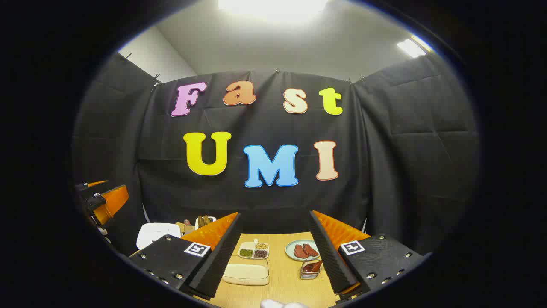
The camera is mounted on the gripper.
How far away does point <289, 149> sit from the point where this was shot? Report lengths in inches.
about 34.8 in
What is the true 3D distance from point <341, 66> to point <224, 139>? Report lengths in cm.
about 215.2 cm
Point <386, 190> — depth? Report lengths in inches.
about 25.4 in
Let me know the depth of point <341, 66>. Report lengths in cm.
about 153.4 cm
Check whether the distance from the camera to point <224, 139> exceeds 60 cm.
yes
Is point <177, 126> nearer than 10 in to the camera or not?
no
